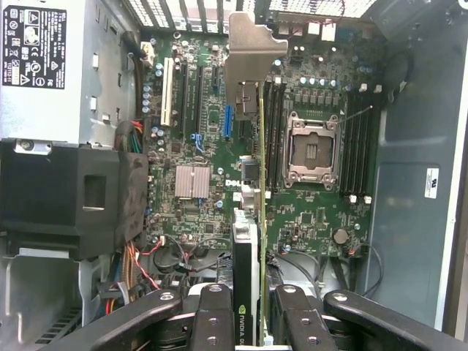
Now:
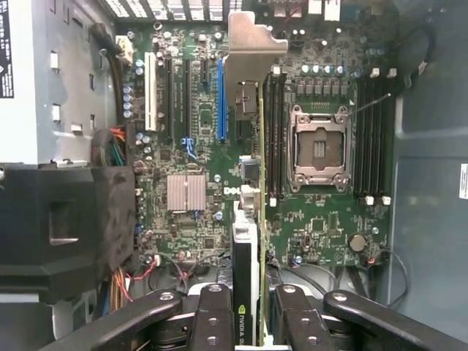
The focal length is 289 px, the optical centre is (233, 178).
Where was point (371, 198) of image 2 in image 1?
[355, 197]
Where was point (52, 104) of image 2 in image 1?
[91, 96]
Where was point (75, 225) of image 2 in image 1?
[102, 197]
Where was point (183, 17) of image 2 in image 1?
[200, 29]
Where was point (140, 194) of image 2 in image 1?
[151, 181]
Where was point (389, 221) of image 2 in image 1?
[370, 218]
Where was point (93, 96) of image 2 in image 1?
[120, 92]
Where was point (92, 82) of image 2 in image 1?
[119, 81]
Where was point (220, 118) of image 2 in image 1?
[226, 119]
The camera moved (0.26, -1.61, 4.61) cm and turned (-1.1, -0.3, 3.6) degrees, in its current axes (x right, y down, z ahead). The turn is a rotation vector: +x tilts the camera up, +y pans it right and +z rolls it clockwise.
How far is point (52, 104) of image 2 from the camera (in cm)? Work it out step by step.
In image 1: (91, 96)
Lens distortion: small
With the camera's turn undone = (91, 96) rotated by (1.1, 0.3, -3.6) degrees = (87, 99)
Disparity in x = 87 − 52 = 35 px
Pixels from centre = 87 − 233 = -146 px
Depth = (focal length × move right − pixels from centre × move ahead) ÷ disparity = (289 × 0.26 − (-146) × 4.61) ÷ 35 = (75.14 − (-673.06)) ÷ 35 = 748.2 ÷ 35 = 21.4 cm
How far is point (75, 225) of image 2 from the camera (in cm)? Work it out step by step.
In image 1: (102, 197)
Lens distortion: small
With the camera's turn undone = (102, 197) rotated by (1.1, 0.3, -3.6) degrees = (105, 200)
Disparity in x = 105 − 75 = 30 px
Pixels from centre = 105 − 233 = -128 px
Depth = (focal length × move right − pixels from centre × move ahead) ÷ disparity = (289 × 0.26 − (-128) × 4.61) ÷ 30 = (75.14 − (-590.08)) ÷ 30 = 665.22 ÷ 30 = 22.2 cm
